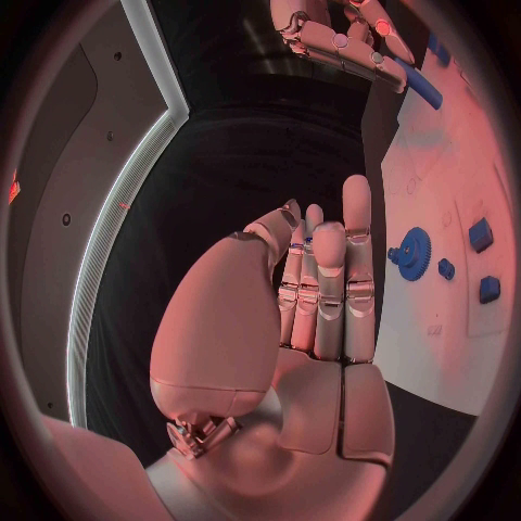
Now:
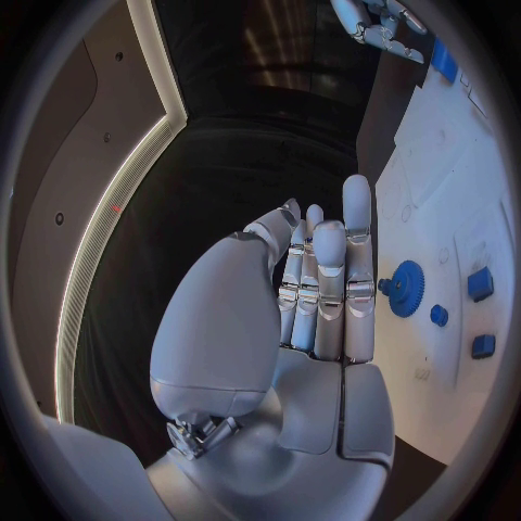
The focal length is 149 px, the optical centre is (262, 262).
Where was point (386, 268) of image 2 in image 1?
[395, 237]
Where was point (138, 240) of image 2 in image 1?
[146, 233]
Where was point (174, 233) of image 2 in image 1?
[183, 224]
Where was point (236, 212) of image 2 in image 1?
[244, 198]
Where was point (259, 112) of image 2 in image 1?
[262, 100]
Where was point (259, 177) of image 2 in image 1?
[266, 164]
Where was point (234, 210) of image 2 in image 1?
[242, 196]
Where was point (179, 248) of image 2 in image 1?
[189, 237]
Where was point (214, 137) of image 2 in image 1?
[218, 128]
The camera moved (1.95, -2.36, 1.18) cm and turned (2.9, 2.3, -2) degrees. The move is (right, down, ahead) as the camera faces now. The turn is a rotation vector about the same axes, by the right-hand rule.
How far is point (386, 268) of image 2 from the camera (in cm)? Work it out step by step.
In image 1: (395, 237)
Lens distortion: too large to triangulate
Depth ≈ 20.8 cm
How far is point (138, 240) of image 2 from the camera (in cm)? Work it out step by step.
In image 1: (146, 233)
Lens distortion: too large to triangulate
Depth ≈ 75.3 cm
